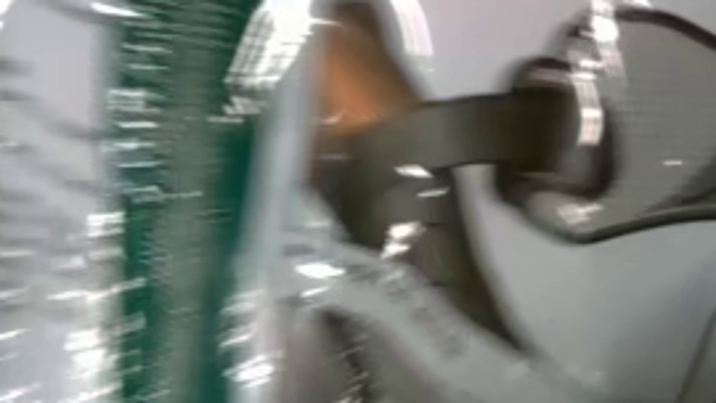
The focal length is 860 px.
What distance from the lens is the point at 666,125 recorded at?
9.2cm

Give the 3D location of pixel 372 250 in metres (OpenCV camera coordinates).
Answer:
(0.002, 0.006, 0.114)

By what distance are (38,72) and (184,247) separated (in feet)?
0.113

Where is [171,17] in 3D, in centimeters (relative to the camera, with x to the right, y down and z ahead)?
(-2.4, -2.5, 12.3)

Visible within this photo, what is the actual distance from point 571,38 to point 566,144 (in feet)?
0.040

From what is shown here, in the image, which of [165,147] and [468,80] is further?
[165,147]

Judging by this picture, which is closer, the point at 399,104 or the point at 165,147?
the point at 399,104

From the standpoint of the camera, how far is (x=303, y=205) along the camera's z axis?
119 mm

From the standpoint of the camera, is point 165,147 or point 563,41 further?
point 165,147

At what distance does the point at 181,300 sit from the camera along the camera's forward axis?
0.134m

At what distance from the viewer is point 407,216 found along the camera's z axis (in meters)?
0.110

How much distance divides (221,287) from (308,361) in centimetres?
1.7

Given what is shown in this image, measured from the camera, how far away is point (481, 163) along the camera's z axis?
0.103 m

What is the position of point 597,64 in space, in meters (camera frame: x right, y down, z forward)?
(0.027, -0.015, 0.094)

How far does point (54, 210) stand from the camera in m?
0.144

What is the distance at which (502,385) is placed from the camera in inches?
4.26

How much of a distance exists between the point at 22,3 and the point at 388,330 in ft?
0.238

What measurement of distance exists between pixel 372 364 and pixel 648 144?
0.048 metres

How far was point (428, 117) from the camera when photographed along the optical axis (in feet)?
0.347

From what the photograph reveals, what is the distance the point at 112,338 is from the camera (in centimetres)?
14.4

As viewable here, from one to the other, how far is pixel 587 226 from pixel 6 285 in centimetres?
10.2
